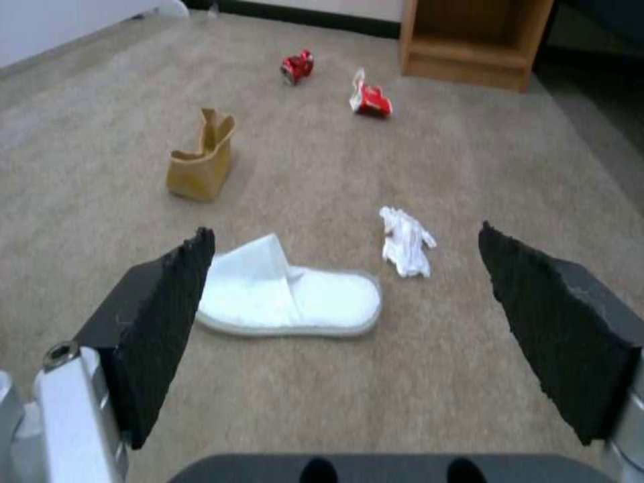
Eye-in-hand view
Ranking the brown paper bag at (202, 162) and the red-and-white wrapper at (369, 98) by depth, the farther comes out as the red-and-white wrapper.
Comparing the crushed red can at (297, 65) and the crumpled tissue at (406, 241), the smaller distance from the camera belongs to the crumpled tissue.
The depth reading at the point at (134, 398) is 74 millimetres.
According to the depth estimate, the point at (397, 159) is 743 millimetres from the camera.
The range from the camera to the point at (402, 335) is 444 millimetres.
